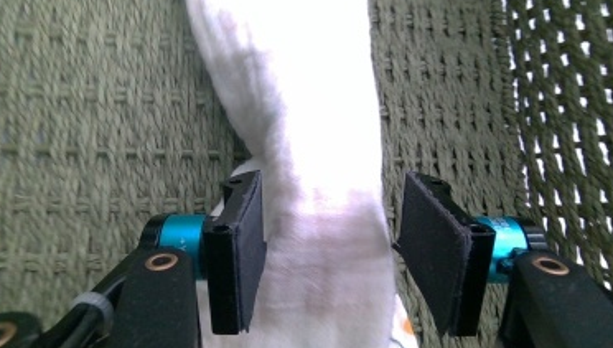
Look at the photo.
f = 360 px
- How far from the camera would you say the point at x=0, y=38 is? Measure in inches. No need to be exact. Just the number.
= 5
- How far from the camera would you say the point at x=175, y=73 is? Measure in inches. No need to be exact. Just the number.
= 6
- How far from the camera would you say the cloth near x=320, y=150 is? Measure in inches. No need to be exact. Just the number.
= 5
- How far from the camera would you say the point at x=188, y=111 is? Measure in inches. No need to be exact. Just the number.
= 6
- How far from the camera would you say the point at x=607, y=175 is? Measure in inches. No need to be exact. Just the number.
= 6
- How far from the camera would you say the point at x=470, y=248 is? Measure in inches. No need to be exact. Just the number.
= 3
